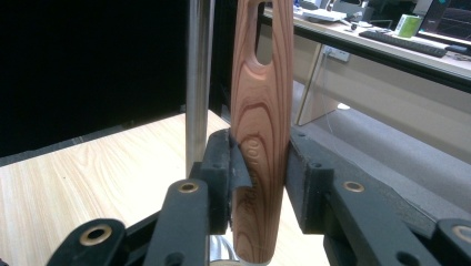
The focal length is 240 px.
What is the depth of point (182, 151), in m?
0.538
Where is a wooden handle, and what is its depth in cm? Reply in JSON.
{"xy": [262, 82], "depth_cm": 8.6}
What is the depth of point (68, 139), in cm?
109.3
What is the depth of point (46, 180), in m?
0.441
